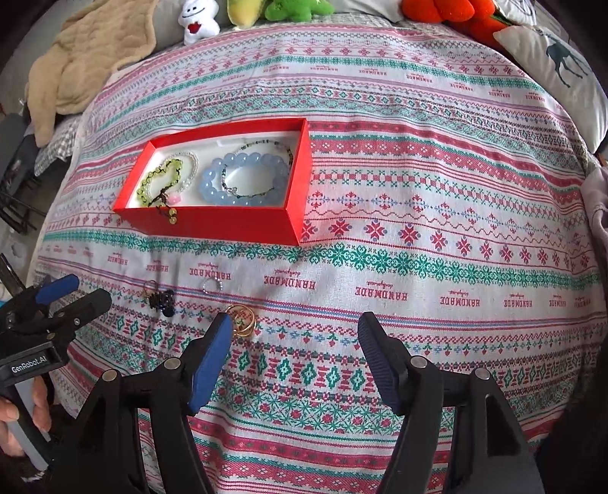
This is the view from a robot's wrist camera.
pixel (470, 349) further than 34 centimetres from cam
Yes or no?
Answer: No
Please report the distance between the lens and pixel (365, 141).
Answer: 21.3 centimetres
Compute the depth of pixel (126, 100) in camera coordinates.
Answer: 34.1 centimetres
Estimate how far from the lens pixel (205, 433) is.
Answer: 14.2 centimetres
